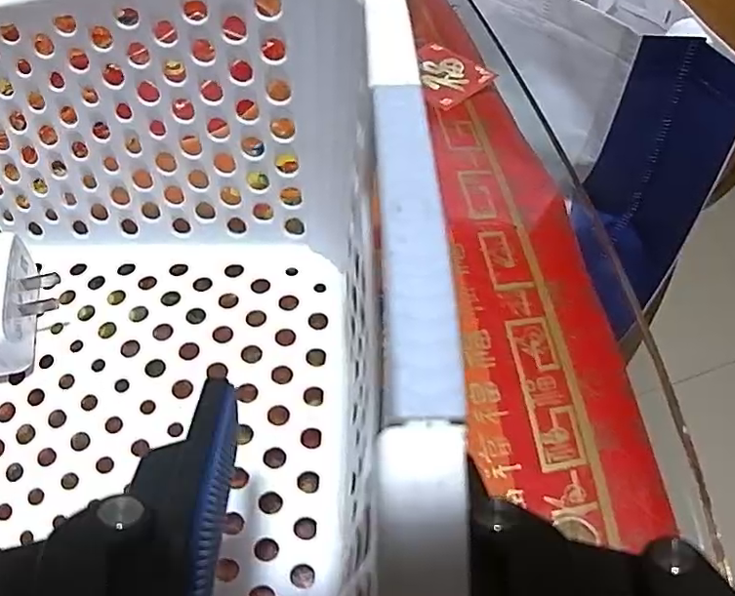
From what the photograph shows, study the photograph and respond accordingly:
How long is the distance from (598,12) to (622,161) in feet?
0.433

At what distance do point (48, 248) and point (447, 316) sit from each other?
21.2 cm

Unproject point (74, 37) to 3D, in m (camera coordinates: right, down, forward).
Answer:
(-0.095, -0.085, 0.165)

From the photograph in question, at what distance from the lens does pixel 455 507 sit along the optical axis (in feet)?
0.237

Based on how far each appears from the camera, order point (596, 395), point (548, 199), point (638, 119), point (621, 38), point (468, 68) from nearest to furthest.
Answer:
point (596, 395), point (548, 199), point (468, 68), point (621, 38), point (638, 119)

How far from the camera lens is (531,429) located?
0.207m

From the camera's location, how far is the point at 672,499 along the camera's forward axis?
0.627ft

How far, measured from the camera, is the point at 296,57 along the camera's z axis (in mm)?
173

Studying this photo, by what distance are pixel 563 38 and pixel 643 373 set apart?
0.303 metres

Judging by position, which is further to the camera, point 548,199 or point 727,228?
point 727,228

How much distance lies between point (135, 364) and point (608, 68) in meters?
0.394

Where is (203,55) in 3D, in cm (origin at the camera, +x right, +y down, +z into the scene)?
(-5.2, -7.7, 17.5)

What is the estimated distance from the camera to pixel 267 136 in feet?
0.649

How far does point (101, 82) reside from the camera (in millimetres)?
178

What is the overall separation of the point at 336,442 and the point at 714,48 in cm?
41.9

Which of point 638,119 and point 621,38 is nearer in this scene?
point 621,38

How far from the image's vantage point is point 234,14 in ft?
0.535

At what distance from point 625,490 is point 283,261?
0.512 ft

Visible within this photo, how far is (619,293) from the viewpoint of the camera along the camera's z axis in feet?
0.794

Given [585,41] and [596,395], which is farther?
[585,41]

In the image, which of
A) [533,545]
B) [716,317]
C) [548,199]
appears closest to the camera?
[533,545]

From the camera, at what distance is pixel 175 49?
171 mm

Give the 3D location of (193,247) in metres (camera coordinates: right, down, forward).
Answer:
(-0.070, -0.020, 0.235)
